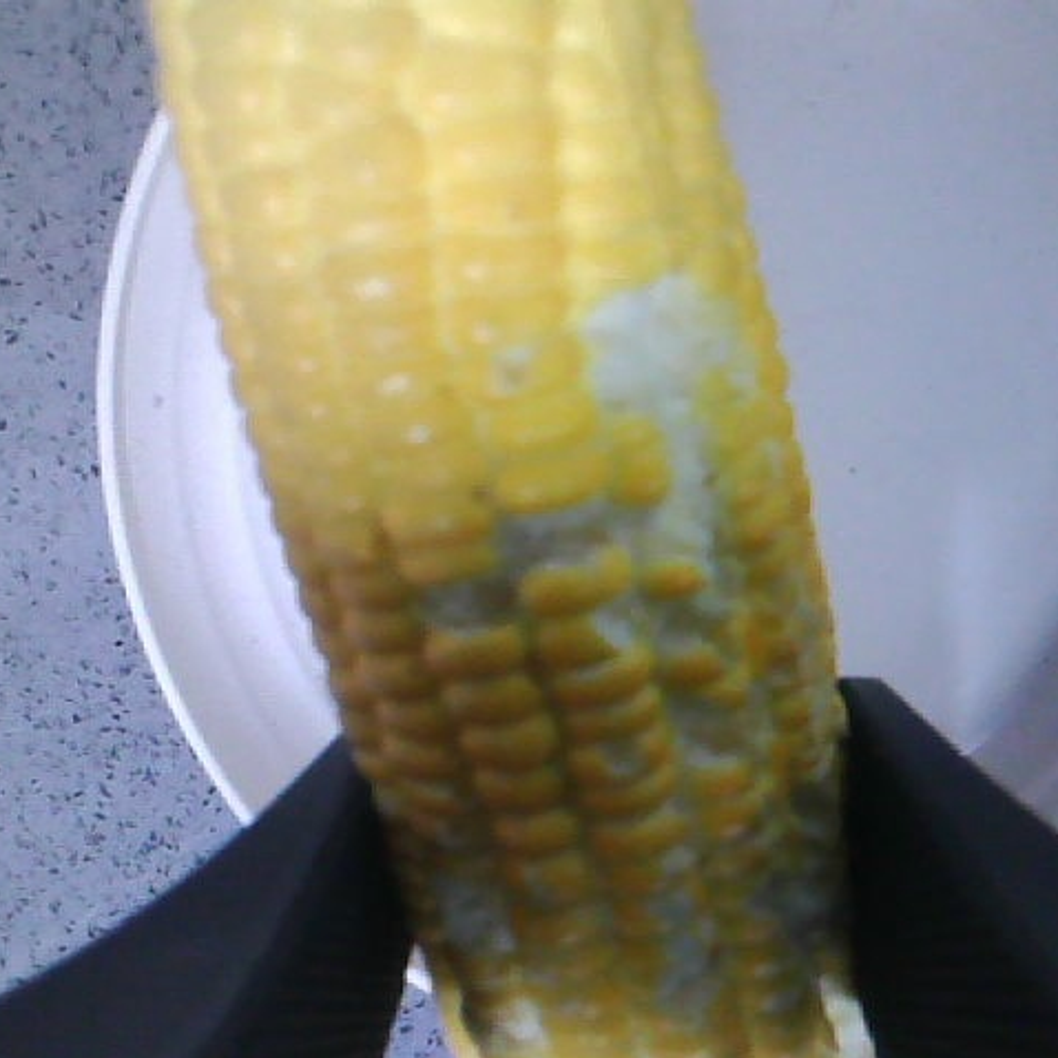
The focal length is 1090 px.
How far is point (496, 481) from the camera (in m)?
0.077
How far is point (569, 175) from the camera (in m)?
0.075
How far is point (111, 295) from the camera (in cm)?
18.6
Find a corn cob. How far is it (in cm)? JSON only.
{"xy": [499, 330], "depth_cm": 7.5}
